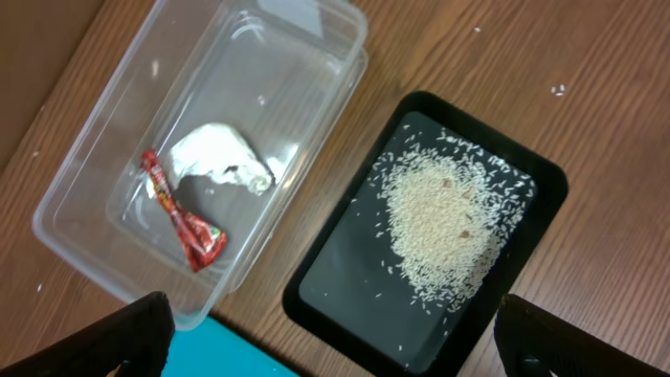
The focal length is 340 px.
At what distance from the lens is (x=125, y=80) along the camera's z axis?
1.014 feet

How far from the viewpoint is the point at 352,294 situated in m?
0.379

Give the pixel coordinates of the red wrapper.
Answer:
(184, 215)

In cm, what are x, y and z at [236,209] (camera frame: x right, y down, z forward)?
(-11.1, 2.6, 39.2)

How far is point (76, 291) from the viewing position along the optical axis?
0.410m

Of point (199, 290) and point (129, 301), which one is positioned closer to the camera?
point (129, 301)

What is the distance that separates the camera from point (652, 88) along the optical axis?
1.181 feet

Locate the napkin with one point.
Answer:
[220, 157]

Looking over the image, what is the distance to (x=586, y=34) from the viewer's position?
36.9cm

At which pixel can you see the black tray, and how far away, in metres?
(335, 284), 0.381 metres

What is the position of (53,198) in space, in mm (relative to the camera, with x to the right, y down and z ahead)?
(-252, 10, 304)

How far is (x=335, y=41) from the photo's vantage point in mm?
354

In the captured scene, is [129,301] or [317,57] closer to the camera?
[129,301]

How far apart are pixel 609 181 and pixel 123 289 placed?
0.494 meters

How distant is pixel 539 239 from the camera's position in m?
0.359

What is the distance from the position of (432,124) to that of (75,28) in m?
0.447

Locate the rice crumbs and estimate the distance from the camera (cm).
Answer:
(450,226), 37.1 cm

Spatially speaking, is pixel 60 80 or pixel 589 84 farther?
pixel 60 80

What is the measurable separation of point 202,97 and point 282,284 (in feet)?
0.778

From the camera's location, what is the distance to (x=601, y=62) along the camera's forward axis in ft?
1.200

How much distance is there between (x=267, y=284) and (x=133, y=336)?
1.059 ft
